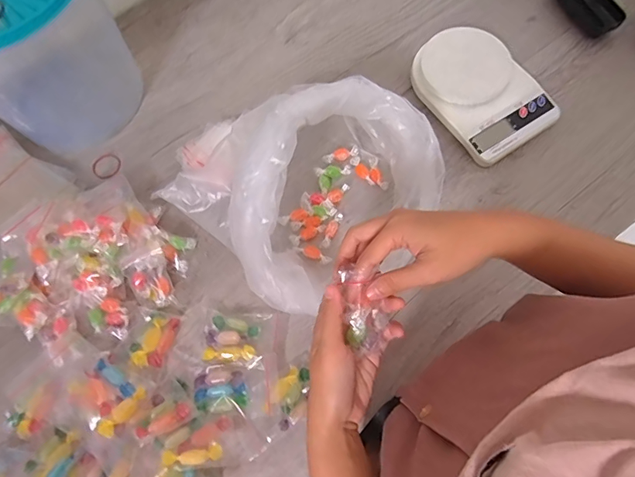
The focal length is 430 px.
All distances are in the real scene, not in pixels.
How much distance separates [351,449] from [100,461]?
0.798 ft

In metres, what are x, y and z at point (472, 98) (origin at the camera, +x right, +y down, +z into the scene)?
(0.195, -0.176, 0.538)

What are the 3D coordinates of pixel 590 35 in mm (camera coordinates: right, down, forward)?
(381, -283, 597)

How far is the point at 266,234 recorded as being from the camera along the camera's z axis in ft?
1.234

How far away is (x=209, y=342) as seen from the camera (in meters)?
0.467

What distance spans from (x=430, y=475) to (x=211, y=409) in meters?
0.267

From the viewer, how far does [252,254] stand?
39.2 centimetres

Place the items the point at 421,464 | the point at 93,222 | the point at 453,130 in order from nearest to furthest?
the point at 421,464 → the point at 93,222 → the point at 453,130

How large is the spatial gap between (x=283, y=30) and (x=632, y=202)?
0.516m

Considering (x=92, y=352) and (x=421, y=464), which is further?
(x=92, y=352)

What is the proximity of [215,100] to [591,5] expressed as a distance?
54.1 cm

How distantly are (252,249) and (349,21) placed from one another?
16.55 inches

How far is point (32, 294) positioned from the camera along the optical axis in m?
0.463

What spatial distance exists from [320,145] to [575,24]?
1.343 ft

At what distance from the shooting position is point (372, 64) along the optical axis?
0.604 metres

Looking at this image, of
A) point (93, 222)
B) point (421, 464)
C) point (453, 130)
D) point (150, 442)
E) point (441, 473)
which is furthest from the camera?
point (453, 130)

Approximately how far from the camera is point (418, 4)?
635 mm

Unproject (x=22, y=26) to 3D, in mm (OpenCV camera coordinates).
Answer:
(-278, -200, 407)

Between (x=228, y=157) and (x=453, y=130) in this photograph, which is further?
(x=453, y=130)

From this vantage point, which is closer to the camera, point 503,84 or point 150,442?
point 150,442

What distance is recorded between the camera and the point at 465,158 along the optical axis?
0.537 meters

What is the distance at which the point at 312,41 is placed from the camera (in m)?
0.620

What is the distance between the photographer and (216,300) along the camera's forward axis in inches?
19.18
